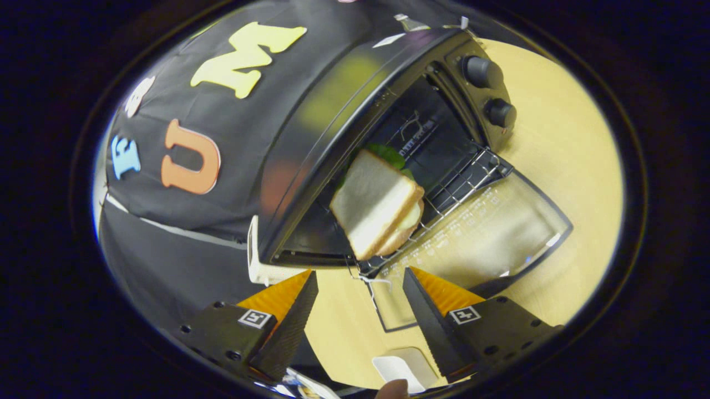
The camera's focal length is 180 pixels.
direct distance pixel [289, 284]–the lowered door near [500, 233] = 9.1 in
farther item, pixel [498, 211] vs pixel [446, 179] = pixel [446, 179]
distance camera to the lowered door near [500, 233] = 6.4 in
